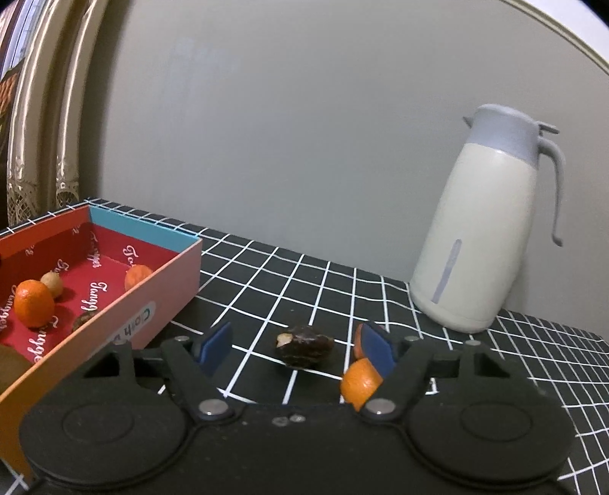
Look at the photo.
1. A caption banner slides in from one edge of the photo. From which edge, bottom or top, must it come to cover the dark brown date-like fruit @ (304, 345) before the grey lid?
bottom
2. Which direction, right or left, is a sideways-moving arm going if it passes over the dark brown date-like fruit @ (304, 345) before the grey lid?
right
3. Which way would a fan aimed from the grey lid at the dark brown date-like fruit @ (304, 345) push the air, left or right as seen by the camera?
left
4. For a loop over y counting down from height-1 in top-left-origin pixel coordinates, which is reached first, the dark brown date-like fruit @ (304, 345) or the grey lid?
the dark brown date-like fruit
